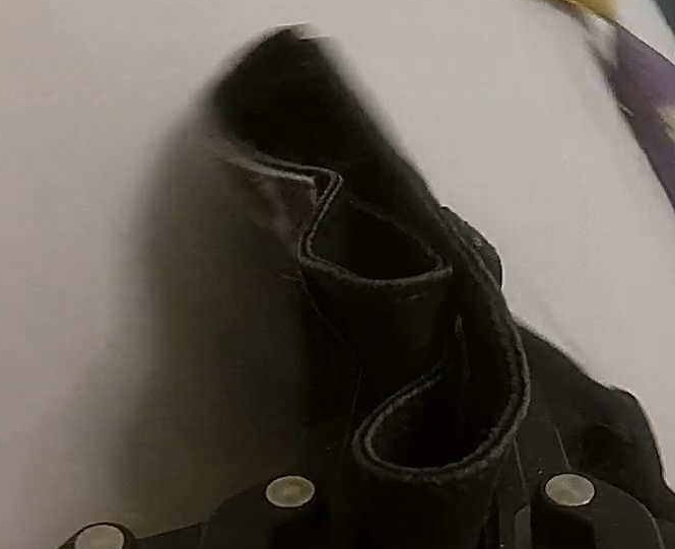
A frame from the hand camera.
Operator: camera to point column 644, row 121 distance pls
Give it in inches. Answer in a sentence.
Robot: From the lens, point column 644, row 121 is about 40.9 inches away.
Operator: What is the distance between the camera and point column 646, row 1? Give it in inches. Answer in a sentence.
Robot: The estimated depth of point column 646, row 1 from the camera is 64.9 inches.
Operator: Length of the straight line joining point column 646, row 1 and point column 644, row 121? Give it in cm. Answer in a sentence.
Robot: A straight line from point column 646, row 1 to point column 644, row 121 would be 91.6 centimeters long.
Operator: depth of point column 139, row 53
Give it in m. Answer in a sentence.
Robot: In this image, the depth of point column 139, row 53 is roughly 0.253 meters.
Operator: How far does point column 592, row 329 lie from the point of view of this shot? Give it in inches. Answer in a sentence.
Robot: Relative to the camera, point column 592, row 329 sits at a depth of 19.2 inches.
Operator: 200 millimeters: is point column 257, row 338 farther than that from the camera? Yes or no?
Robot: Yes.
